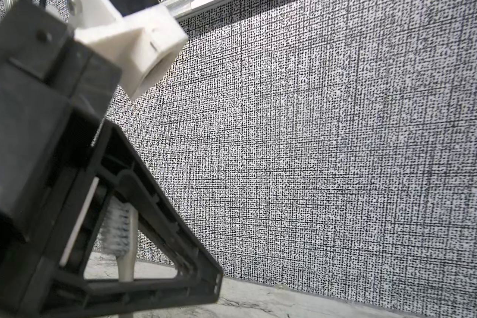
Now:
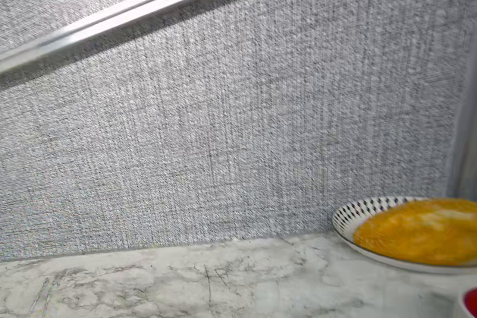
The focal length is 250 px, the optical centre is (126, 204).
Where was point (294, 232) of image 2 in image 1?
out of view
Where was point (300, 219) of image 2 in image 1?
out of view
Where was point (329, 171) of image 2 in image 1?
out of view
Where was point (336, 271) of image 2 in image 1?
out of view
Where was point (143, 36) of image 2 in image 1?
out of view
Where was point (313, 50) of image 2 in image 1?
out of view
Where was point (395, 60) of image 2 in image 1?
out of view
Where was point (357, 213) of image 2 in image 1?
out of view
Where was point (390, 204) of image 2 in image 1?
out of view
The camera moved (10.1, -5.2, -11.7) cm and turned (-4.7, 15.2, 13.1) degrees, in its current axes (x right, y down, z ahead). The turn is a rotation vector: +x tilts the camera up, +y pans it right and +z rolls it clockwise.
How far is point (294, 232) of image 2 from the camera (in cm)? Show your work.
In image 1: out of view, so can't triangulate
Depth ≈ 52.3 cm
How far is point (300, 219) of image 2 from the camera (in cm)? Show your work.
In image 1: out of view, so can't triangulate
Depth ≈ 51.1 cm
